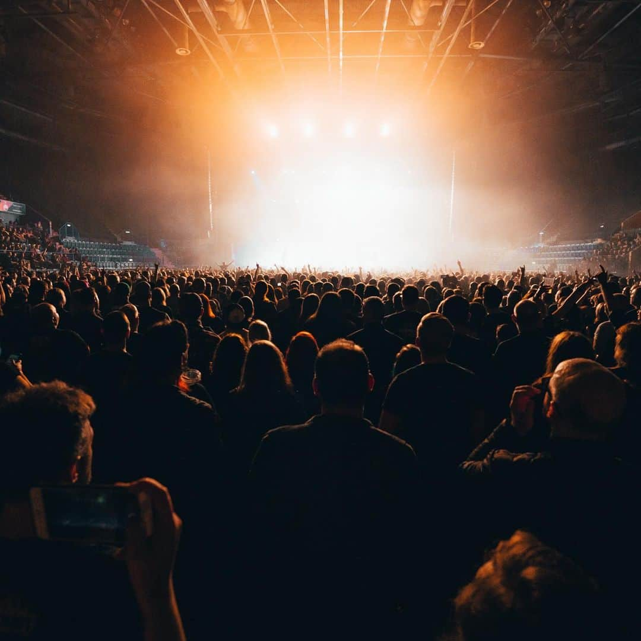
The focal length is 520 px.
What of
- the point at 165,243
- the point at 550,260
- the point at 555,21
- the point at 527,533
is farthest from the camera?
the point at 165,243

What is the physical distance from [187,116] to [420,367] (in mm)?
40083

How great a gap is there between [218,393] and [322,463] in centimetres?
217

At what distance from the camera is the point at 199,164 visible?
43.7 metres

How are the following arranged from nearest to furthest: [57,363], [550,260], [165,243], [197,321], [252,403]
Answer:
[252,403], [57,363], [197,321], [550,260], [165,243]

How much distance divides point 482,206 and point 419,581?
41704mm

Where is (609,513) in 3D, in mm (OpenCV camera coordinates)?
(898, 599, 1603)

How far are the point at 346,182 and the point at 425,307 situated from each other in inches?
1688

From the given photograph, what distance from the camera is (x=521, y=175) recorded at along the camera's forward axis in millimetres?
38688

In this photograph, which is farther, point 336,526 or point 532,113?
point 532,113

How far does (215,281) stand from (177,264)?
111 feet

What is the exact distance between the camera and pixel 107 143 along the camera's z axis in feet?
132

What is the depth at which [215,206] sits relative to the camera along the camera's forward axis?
47.3m

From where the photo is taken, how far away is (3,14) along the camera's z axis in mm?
20516

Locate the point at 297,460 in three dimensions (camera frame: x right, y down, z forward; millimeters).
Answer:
(-87, 519, 1914)

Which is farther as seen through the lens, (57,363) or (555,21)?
(555,21)

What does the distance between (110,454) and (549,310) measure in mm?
7030

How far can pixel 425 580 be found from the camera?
307 centimetres

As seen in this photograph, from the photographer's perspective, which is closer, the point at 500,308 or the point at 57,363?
the point at 57,363

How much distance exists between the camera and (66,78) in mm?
30203

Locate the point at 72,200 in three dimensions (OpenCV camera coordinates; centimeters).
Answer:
(-1924, -933, 4000)

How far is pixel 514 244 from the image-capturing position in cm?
3988

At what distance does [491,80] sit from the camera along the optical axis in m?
32.7
